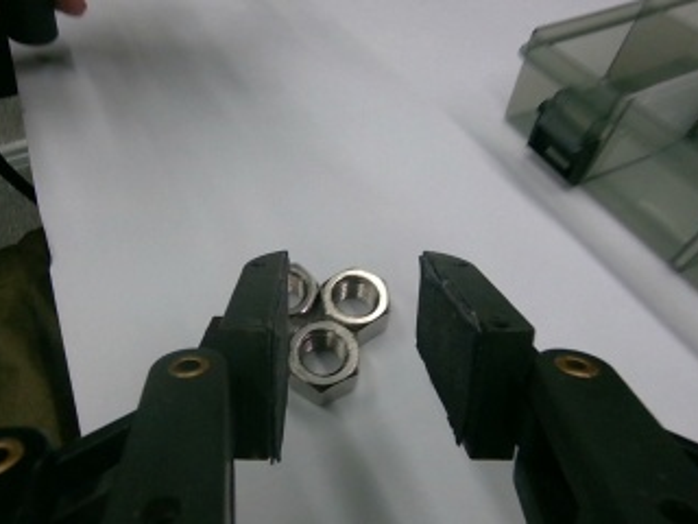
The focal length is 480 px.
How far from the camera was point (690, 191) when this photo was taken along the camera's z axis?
16.0cm

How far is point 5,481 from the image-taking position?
0.172ft

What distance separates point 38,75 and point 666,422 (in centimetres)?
30.4

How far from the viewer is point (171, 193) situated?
188 mm

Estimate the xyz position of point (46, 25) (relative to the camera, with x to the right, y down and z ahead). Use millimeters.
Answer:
(-149, -117, 222)

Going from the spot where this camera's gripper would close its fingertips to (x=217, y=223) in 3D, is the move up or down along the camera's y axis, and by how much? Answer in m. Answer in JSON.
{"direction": "up", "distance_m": 0.021}

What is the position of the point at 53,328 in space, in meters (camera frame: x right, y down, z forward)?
(-0.125, 0.028, 0.191)

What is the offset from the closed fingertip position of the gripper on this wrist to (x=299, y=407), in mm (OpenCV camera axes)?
(-16, 37, 28)

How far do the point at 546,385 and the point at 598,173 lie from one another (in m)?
0.150

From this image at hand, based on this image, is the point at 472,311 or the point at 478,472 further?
the point at 478,472

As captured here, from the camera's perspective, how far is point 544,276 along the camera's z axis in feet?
0.572

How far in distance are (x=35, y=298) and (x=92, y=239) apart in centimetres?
5.8

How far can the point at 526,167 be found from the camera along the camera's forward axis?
0.683ft

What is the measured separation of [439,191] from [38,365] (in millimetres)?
175

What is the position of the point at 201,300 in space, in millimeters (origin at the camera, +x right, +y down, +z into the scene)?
(-51, 13, 160)

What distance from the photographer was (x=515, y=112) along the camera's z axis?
21.9cm

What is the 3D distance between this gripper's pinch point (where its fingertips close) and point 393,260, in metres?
0.064

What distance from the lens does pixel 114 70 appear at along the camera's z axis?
23.8 centimetres

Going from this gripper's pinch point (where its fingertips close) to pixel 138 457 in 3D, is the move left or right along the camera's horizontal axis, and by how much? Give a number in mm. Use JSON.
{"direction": "left", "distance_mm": 25}

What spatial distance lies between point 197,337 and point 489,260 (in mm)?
107

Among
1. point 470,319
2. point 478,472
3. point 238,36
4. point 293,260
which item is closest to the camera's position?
point 470,319

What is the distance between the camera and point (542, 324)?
16.2 centimetres

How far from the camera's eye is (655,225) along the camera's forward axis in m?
0.177

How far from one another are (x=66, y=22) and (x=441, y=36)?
8.55 inches

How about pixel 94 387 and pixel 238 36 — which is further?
pixel 238 36

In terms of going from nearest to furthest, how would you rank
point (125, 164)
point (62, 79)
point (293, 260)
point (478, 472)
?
point (478, 472) < point (293, 260) < point (125, 164) < point (62, 79)

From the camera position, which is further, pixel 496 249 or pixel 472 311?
pixel 496 249
